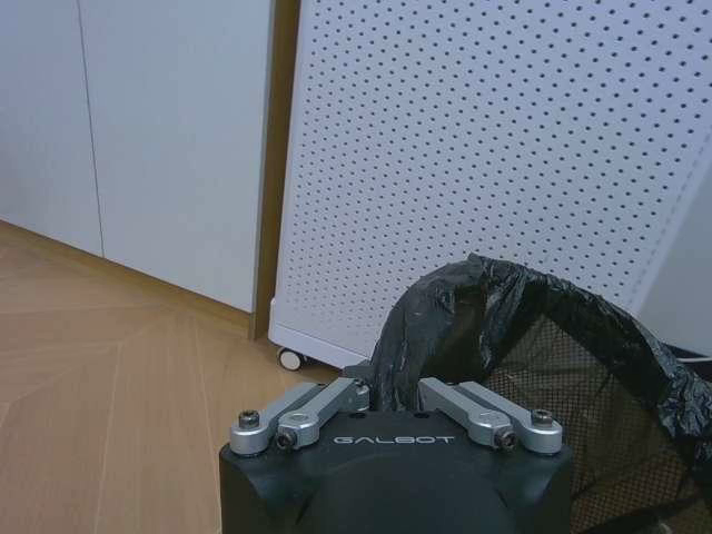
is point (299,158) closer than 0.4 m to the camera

no

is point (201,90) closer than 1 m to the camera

yes

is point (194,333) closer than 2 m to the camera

yes

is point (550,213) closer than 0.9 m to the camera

yes

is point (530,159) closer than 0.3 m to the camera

no

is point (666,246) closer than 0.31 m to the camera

no

